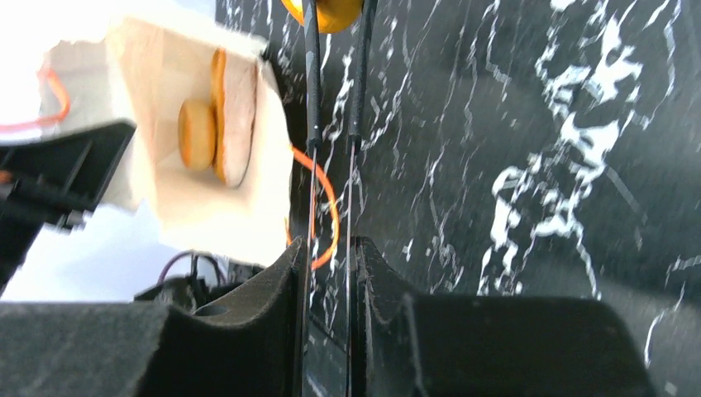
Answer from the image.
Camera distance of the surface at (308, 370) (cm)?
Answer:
42
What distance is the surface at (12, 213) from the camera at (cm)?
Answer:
24
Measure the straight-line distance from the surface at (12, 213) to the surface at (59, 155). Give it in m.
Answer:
0.05
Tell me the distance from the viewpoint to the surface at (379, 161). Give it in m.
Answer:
0.31
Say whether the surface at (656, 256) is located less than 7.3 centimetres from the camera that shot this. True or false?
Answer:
false
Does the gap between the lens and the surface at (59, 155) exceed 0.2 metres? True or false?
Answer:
true
